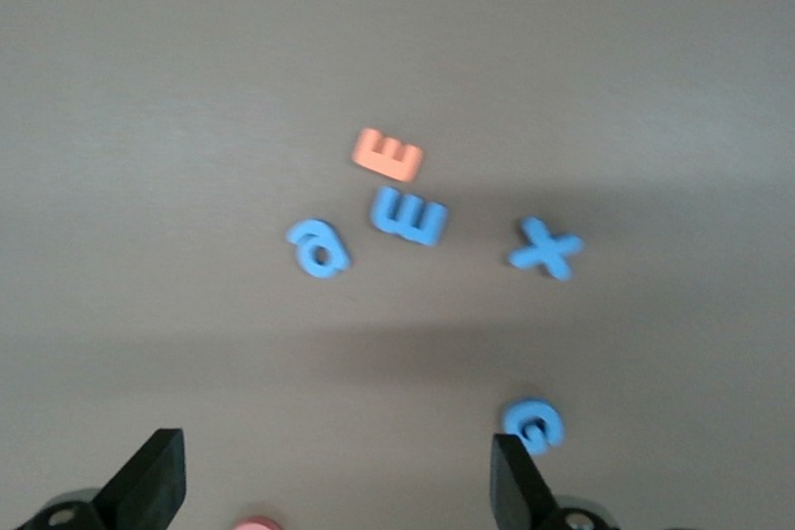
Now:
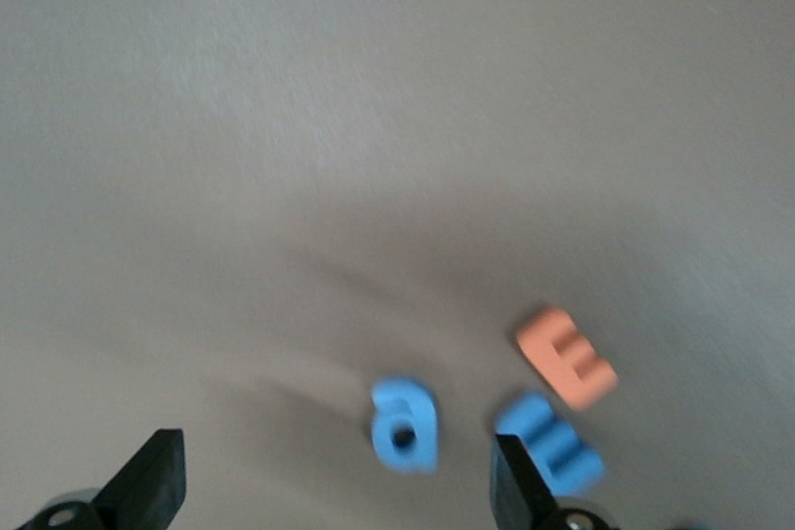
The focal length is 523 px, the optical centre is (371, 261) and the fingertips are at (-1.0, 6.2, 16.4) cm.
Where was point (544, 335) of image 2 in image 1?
[364, 146]
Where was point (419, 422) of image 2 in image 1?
[325, 241]
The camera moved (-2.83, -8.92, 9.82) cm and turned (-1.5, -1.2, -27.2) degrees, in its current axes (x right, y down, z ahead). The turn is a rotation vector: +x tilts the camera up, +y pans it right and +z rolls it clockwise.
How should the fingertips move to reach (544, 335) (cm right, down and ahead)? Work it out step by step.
In image 1: (364, 146)
Lens distortion: small
Corrected for the turn = (364, 146) rotated by (1.5, 1.2, 27.2) degrees = (431, 144)
Shift in y = 144 - 335 = -191 px
Pixels from centre = 144 - 261 = -117 px
Depth = (focal length * move down - pixels from centre * move ahead) / shift = (523 * (-8.92) - (-117) * 9.82) / (-191) = (-4665.16 - (-1148.94)) / (-191) = -3516.22 / (-191) = 18.4 cm
Right of the camera = (x - centre x) * depth / focal length = (544 - 371) * 18.4 / 523 = 6.1 cm
Down from the camera = (y - centre y) * depth / focal length = (335 - 261) * 18.4 / 523 = 2.6 cm
From the fingertips = (right, down, depth) - fingertips = (6.1, 2.6, 18.4) - (-1.0, 6.2, 16.4) = (7.1, -3.6, 2.0) cm
Between the fingers? no
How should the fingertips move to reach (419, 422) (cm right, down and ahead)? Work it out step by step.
In image 1: (325, 241)
Lens distortion: small
Corrected for the turn = (325, 241) rotated by (1.5, 1.2, 27.2) degrees = (353, 212)
Shift in y = 212 - 422 = -210 px
Pixels from centre = 212 - 261 = -49 px
Depth = (focal length * move down - pixels from centre * move ahead) / shift = (523 * (-8.92) - (-49) * 9.82) / (-210) = (-4665.16 - (-481.18)) / (-210) = -4183.98 / (-210) = 19.9 cm
Right of the camera = (x - centre x) * depth / focal length = (419 - 371) * 19.9 / 523 = 1.8 cm
Down from the camera = (y - centre y) * depth / focal length = (422 - 261) * 19.9 / 523 = 6.1 cm
From the fingertips = (right, down, depth) - fingertips = (1.8, 6.1, 19.9) - (-1.0, 6.2, 16.4) = (2.8, -0.1, 3.5) cm
Between the fingers? no
